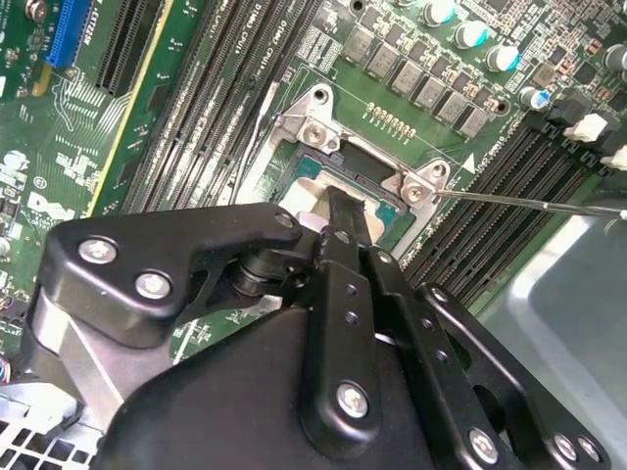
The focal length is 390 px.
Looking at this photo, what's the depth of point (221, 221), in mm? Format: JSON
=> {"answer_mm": 97}
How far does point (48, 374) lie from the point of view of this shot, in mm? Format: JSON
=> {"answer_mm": 76}
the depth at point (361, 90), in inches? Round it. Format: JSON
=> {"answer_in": 6}
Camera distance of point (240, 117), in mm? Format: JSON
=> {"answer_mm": 148}
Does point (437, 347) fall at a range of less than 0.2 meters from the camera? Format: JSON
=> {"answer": true}
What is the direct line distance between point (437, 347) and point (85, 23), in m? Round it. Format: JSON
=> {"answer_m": 0.15}
